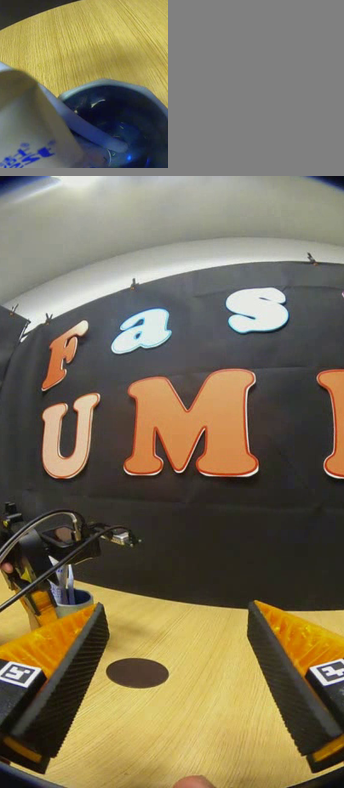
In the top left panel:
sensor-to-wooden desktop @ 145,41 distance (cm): 29
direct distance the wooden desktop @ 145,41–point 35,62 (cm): 19
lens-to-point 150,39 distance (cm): 29
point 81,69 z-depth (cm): 29
